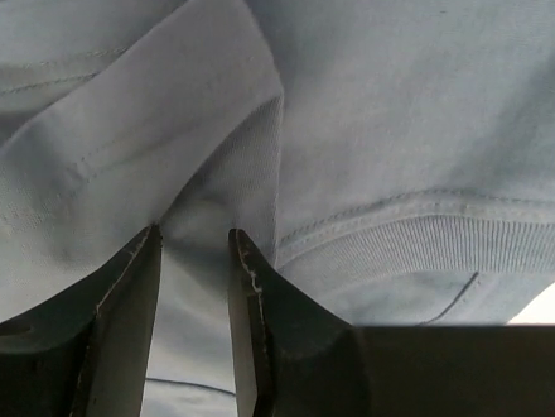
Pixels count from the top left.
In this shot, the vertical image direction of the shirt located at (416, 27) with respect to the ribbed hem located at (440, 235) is up.
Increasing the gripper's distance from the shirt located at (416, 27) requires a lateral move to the left.
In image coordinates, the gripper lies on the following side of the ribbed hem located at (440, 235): left.
